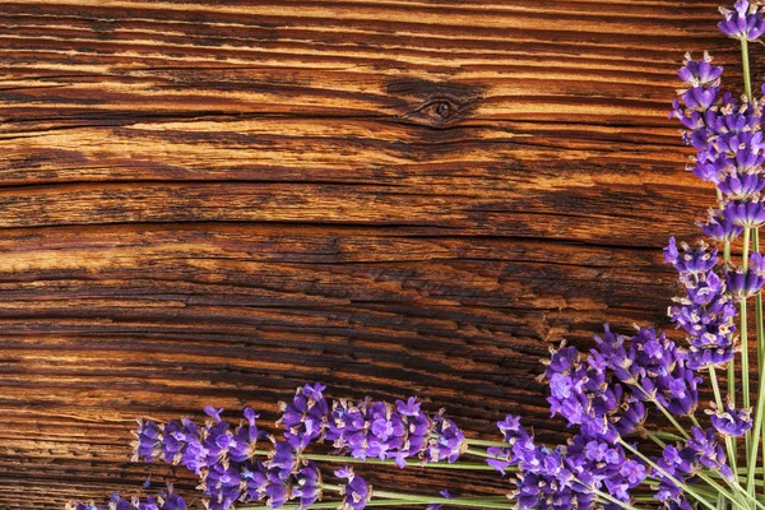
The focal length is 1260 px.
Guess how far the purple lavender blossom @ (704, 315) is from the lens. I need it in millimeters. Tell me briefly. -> Roughly 411 mm.
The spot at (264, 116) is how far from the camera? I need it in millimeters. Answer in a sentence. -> The camera is 465 mm from the spot at (264, 116).
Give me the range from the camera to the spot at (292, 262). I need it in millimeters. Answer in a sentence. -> I'd estimate 472 mm.
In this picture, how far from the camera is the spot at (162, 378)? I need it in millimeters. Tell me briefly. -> 478 mm or so.
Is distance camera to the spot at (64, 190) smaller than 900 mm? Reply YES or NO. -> YES.
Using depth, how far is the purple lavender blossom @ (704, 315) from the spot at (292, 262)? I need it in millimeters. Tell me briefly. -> Best guess: 152 mm.
